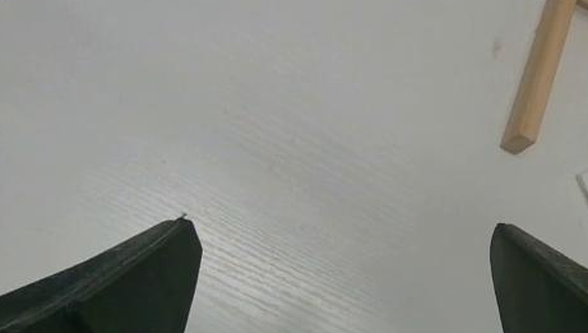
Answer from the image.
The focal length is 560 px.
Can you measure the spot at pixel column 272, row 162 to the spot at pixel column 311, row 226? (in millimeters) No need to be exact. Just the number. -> 42
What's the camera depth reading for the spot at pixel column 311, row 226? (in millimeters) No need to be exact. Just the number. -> 305
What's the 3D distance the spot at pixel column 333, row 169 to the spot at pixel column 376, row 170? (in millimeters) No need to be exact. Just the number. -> 26
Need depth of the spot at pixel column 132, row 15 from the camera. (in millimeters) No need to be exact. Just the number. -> 327
